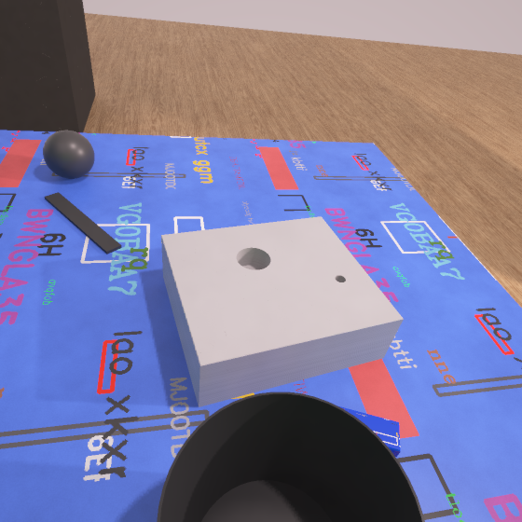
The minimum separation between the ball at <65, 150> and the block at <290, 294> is 0.192m.
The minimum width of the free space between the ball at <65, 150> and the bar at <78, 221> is 0.024m.
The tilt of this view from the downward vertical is 50 degrees.
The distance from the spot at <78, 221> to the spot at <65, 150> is 0.093m.
